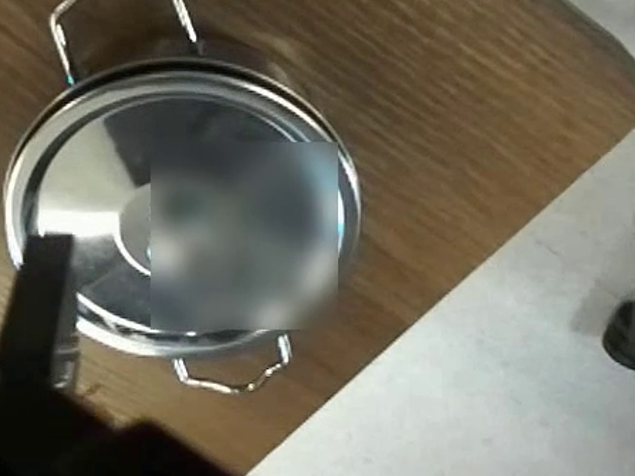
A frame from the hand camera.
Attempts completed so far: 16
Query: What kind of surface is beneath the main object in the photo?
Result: A brown wood-grain surface
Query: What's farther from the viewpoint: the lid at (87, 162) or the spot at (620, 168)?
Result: the spot at (620, 168)
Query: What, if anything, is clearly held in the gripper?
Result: Nothing that can be clearly seen
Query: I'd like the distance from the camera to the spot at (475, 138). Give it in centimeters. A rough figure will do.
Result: ~31 centimeters
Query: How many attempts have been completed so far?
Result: 16 attempts
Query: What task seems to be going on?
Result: The gripper seems to be working at a lidded metal pot, perhaps to handle its lid.
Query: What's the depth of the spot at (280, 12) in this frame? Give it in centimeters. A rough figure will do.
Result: ~29 centimeters
